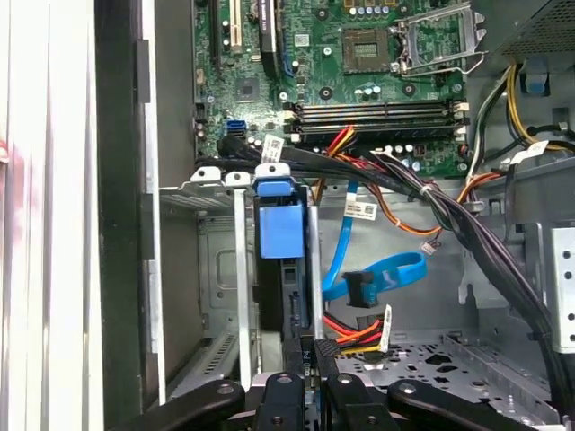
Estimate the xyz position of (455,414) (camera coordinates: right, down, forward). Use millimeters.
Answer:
(43, 50, 90)

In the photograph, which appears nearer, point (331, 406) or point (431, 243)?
point (331, 406)

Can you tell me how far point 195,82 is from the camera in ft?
1.069

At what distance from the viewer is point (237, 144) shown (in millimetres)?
265

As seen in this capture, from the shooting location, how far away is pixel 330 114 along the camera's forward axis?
315 millimetres

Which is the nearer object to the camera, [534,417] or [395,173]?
[534,417]

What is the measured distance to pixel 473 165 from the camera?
0.306 m

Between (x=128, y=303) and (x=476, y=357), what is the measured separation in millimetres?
239

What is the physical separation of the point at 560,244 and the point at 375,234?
0.561ft

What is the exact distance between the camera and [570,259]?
17.1cm

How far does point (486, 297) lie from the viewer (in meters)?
0.272

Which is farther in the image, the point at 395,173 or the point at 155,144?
the point at 395,173

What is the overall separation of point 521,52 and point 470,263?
178 millimetres

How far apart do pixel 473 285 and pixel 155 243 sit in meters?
0.236

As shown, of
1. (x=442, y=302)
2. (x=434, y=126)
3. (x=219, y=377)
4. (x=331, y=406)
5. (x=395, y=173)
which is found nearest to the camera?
(x=331, y=406)

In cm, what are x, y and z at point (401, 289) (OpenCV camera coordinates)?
(10.8, 6.6, 33.3)

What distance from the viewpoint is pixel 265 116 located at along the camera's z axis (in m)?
0.324

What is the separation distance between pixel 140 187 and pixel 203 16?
0.774 feet

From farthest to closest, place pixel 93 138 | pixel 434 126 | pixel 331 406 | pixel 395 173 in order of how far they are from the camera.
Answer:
pixel 434 126
pixel 395 173
pixel 93 138
pixel 331 406

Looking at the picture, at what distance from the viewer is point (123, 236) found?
0.165 metres

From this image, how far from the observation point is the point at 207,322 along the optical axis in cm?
33.1

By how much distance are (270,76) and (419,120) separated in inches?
5.33

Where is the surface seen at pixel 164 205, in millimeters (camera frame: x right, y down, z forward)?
(-80, -10, 238)
